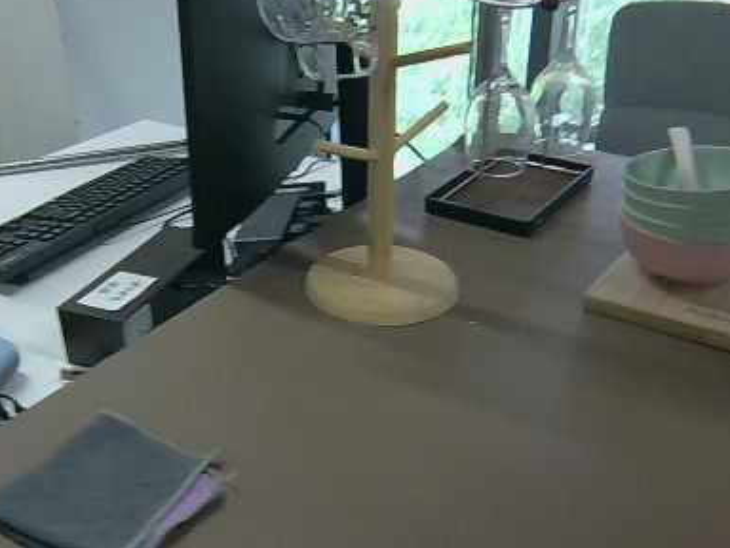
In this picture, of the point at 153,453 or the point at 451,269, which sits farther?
the point at 451,269

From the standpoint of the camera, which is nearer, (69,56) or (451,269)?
(451,269)

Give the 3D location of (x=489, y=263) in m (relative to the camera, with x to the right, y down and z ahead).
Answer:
(0.127, -0.010, 0.918)

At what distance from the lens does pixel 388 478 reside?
617 mm

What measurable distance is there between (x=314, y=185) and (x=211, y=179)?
40.7cm

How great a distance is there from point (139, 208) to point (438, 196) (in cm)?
46.2

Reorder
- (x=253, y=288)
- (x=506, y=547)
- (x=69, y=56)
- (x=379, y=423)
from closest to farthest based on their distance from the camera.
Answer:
(x=506, y=547), (x=379, y=423), (x=253, y=288), (x=69, y=56)

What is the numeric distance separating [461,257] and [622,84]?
4.261 ft

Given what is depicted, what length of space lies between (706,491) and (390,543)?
22.3cm

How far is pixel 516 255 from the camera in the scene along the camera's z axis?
3.056 ft

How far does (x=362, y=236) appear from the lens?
3.168ft

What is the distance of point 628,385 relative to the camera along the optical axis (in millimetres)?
723

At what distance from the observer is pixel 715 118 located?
1991mm

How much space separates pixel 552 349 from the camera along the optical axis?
76.9cm

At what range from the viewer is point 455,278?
866 mm

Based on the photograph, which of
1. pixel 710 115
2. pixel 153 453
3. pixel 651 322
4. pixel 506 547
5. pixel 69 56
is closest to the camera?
pixel 506 547

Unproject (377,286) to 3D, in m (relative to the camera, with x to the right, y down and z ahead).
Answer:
(0.012, 0.012, 0.845)

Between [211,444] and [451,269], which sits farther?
[451,269]

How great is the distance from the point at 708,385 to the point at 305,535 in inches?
14.23

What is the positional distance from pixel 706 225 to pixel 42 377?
651 mm

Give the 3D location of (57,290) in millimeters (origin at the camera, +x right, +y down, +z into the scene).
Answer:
(-373, 19, 1059)

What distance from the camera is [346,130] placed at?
105.7 centimetres

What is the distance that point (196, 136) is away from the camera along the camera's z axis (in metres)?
0.813
